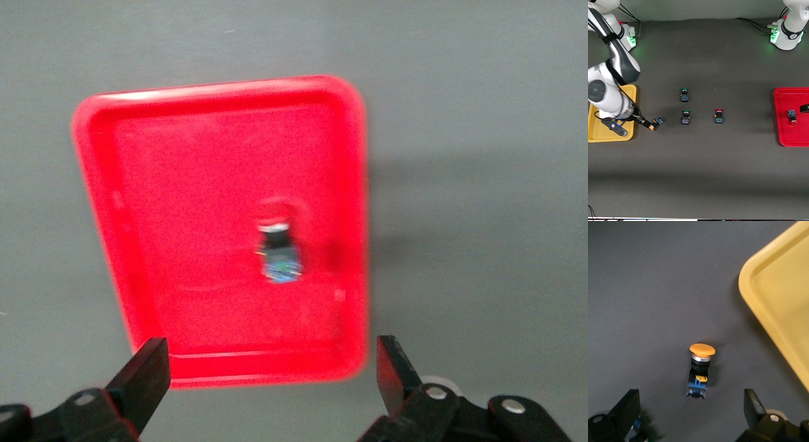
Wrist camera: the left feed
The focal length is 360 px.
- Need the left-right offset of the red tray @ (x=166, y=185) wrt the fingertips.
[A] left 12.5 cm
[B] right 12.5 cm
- [A] left 12.5 cm
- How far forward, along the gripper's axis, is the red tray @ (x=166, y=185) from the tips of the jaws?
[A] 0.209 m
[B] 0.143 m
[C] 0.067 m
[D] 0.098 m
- [A] 0.209 m
